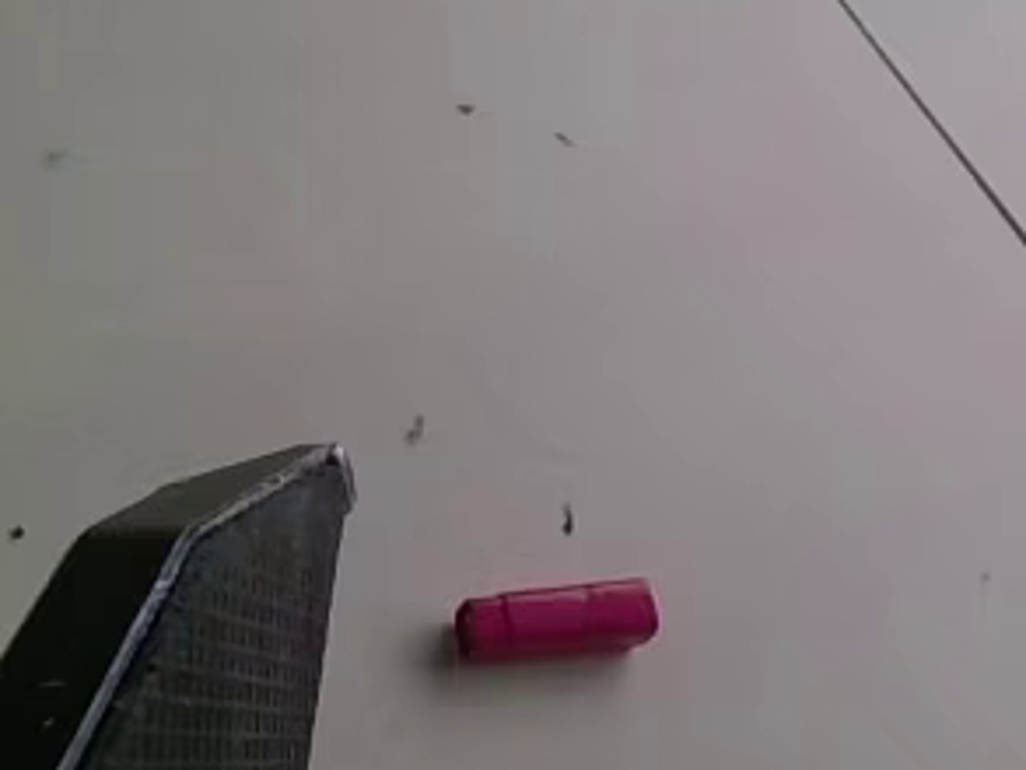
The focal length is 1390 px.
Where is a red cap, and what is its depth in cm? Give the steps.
Pixel: (611, 617)
Edge pixels: (456, 634), (658, 612)
Size in pixels = √((658 − 456)² + (634 − 612)²) = 203 px
Real size ≈ 3.4 cm
Distance = focal length × real size ÷ size in pixels = 1390 × 3.4 ÷ 203 = 23.3 cm
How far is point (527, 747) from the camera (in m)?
0.21
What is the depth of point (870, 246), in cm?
30.9
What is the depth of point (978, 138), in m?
0.34
